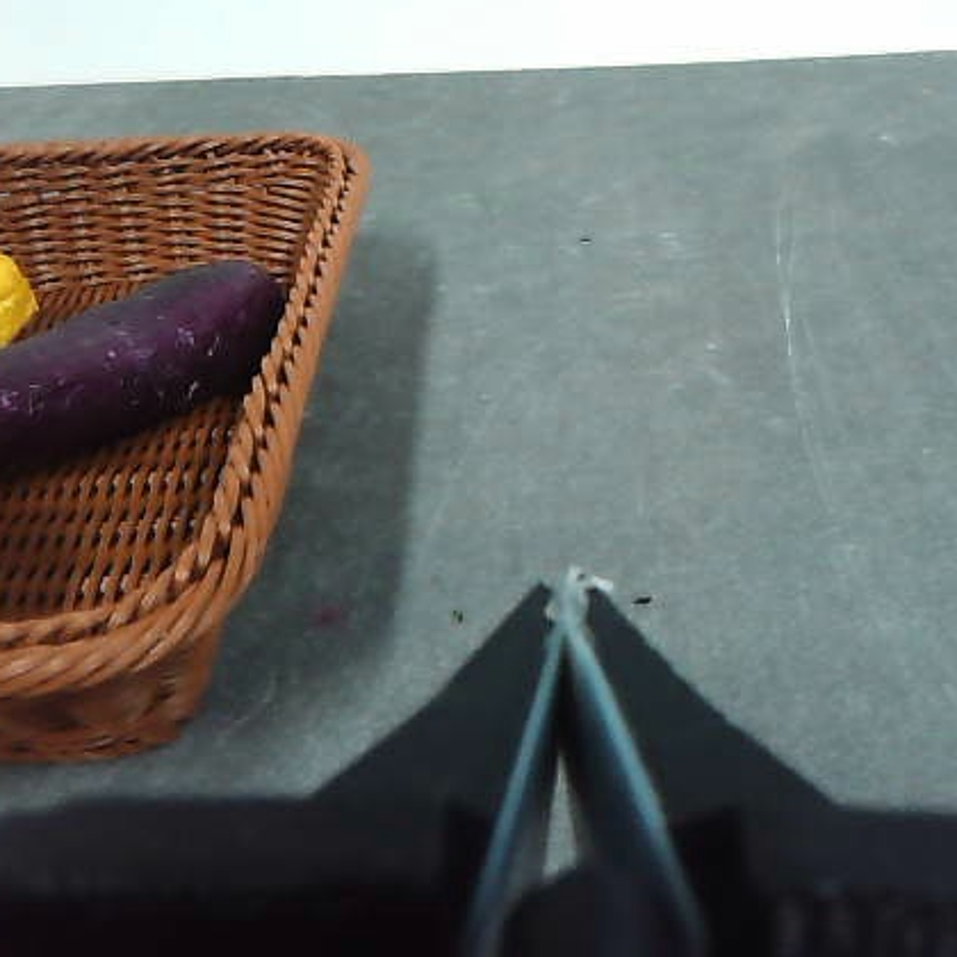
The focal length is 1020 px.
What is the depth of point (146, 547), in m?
0.304
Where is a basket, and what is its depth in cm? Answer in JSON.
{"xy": [131, 545], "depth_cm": 30.4}
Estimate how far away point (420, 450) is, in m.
0.358
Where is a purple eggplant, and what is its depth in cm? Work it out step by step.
Pixel: (140, 358)
Edge pixels: (48, 330), (93, 444)
Span in pixels = √((93 - 48)² + (444 - 330)²) = 123 px
Actual span ≈ 3.8 cm
Depth = focal length · actual span / span in pixels = 1020 · 3.8 / 123 = 31.5 cm
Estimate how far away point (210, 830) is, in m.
0.055
